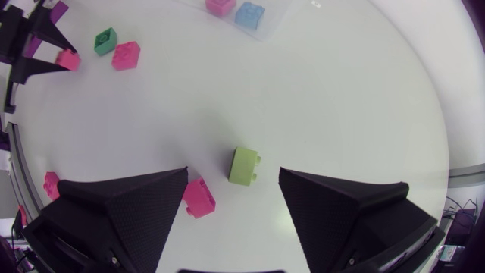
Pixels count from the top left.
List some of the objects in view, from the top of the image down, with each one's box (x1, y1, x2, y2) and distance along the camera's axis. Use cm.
clear plastic tray: [174, 0, 293, 41], 22.3 cm
blue toy block: [235, 2, 265, 30], 18.7 cm
light green toy block: [94, 27, 117, 56], 16.9 cm
light green toy block: [228, 147, 261, 186], 14.5 cm

